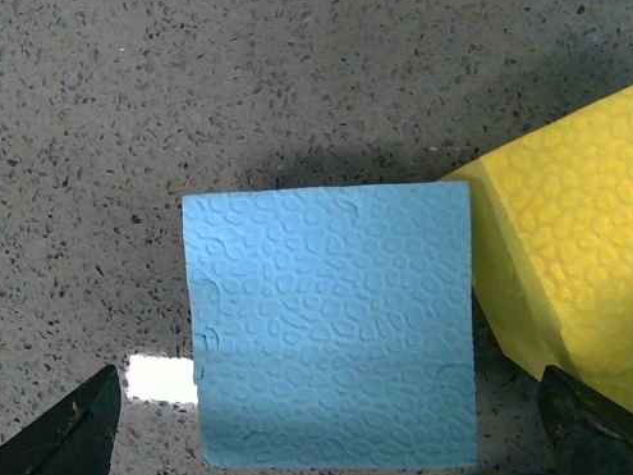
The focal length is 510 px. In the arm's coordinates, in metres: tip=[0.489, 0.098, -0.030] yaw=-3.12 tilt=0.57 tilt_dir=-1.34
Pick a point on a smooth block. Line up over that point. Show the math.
Smooth block: pixel (330, 293)
Going straight down, the gripper lands at: (318, 377)
Gap right in the image ≈ 0.002 m
Gap up in the image ≈ 0.016 m
Image right, in the arm's axes = (cos(yaw), sin(yaw)) = (cos(-3.12), sin(-3.12)) = (-1.000, -0.022)
Image up, in the arm's axes = (-sin(yaw), cos(yaw)) = (0.022, -1.000)
Move = gap right · image right + gap up · image up = 0.002 · (-1.000, -0.022) + 0.016 · (0.022, -1.000) = (-0.002, -0.016) m
Goal = tip + move = (0.489, 0.098) + (-0.002, -0.016) = (0.487, 0.082) m
Distance to move = √((-0.002)² + (-0.016)²) = 0.016 m
Lined up before the move (within 0.02 m)? 0.016 < 0.02, so yes
